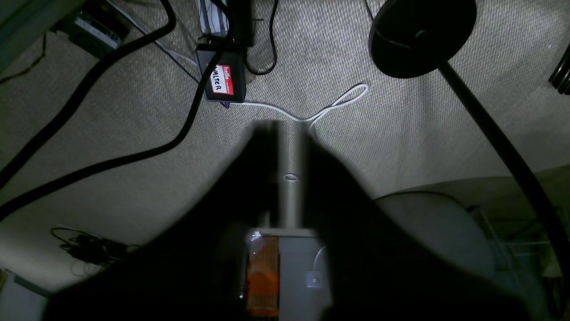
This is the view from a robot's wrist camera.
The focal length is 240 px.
How far from the camera would you say the spot at pixel [145, 205] is? Answer in centimeters.
Answer: Looks like 116.0 cm.
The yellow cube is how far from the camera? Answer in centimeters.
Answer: I'd need a view that shows the yellow cube, and this one doesn't.
Say the depth of the labelled black box. Answer in centimeters.
Answer: About 55.4 cm.
